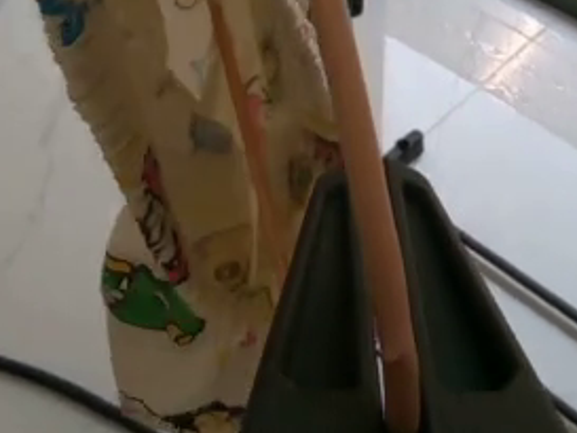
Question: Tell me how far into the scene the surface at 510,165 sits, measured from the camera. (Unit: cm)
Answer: 100.2 cm.

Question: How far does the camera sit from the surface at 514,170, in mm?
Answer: 997 mm.

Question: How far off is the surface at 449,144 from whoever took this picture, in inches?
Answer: 40.8 in.

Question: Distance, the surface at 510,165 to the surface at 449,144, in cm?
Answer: 9.7 cm.

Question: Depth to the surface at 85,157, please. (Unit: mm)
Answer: 1095 mm.

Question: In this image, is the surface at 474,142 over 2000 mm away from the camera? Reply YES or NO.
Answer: NO.

